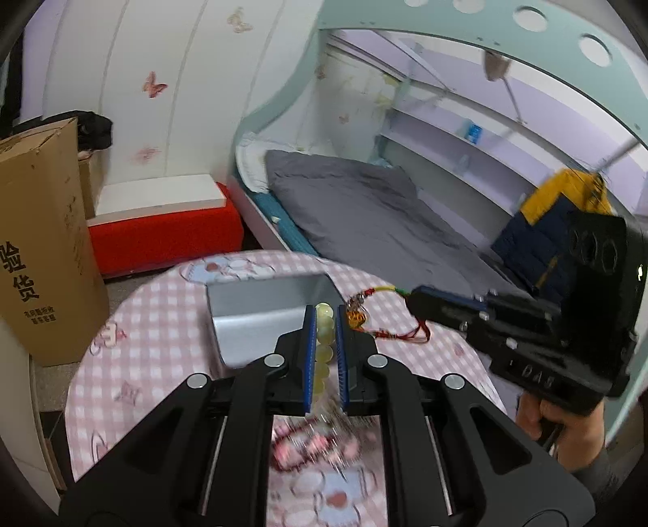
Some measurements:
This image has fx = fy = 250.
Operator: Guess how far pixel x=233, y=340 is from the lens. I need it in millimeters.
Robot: approximately 191 millimeters
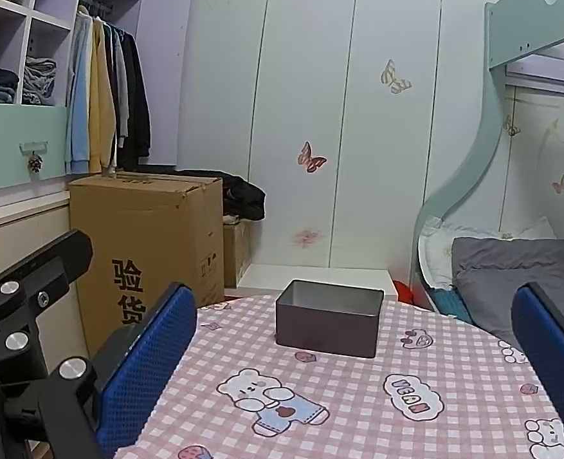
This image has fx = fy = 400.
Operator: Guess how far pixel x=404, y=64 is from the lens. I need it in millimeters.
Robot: approximately 1562 millimeters
